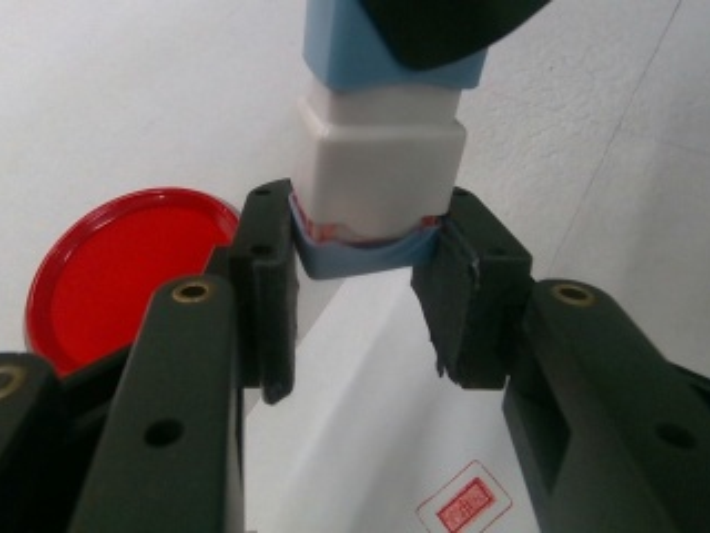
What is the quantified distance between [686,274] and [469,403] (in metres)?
0.082

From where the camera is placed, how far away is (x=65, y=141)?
21.5cm

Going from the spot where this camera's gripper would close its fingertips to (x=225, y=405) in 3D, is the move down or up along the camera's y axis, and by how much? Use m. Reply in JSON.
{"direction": "down", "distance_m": 0.021}

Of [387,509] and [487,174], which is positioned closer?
[387,509]

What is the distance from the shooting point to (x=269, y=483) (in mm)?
131

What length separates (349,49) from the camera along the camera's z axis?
0.236 ft

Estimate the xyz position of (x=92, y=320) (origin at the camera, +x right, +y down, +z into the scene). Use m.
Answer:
(-0.083, 0.017, 0.147)

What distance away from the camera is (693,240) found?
0.538 ft

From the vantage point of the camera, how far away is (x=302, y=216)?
0.097 m

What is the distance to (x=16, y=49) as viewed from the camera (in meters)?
0.261

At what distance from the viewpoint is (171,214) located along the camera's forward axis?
6.65 inches

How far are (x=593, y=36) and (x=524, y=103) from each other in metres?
0.057

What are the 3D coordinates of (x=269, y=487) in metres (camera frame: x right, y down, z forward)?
(-0.024, 0.060, 0.130)

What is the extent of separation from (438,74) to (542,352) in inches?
1.83

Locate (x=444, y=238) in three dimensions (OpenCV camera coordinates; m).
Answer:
(0.017, -0.005, 0.093)

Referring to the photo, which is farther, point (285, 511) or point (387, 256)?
point (285, 511)

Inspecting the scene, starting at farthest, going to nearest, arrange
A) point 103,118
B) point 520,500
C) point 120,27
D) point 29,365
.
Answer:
point 120,27, point 103,118, point 520,500, point 29,365

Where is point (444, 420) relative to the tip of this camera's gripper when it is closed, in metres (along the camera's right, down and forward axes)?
(0.027, 0.048, 0.029)

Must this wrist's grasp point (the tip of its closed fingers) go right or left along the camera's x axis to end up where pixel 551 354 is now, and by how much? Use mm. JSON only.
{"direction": "right", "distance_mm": 30}

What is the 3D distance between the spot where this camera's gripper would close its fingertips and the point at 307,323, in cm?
5.5

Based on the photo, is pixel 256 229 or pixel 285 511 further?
pixel 285 511

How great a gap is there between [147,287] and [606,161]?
171 millimetres

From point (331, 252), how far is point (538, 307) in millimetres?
39

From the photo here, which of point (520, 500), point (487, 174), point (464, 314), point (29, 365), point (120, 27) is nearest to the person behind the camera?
point (29, 365)

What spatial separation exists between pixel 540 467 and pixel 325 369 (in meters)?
0.083

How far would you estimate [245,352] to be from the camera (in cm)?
8.4

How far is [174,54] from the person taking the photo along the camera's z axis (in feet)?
0.804
